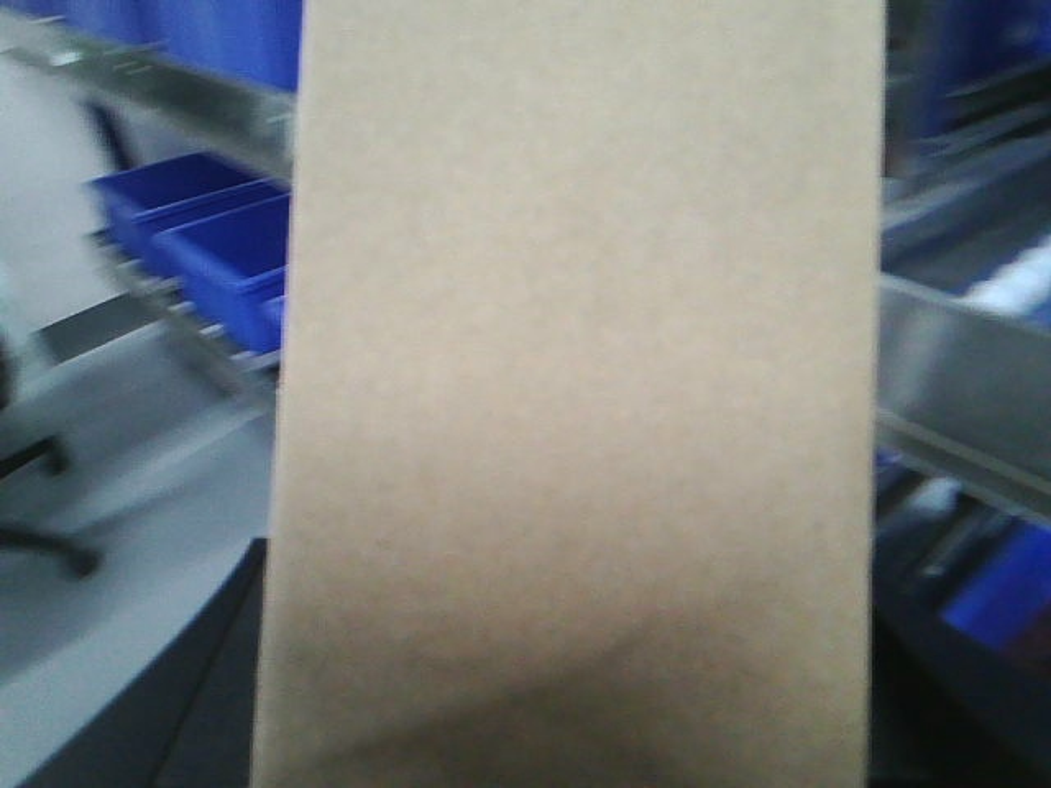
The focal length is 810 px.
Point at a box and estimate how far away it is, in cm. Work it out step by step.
Pixel: (567, 378)
Endpoints: (281, 386), (872, 401)
Apparent span = √((872 - 281)² + (401 - 386)²) = 591 px
Physical span ≈ 5.9 cm
Depth = focal length × physical span / apparent span = 810 × 5.9 / 591 = 8.1 cm
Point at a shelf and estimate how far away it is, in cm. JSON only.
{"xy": [969, 396], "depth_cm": 43.8}
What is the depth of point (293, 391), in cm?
8.1
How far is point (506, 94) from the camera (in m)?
0.080
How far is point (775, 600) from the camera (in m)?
0.079
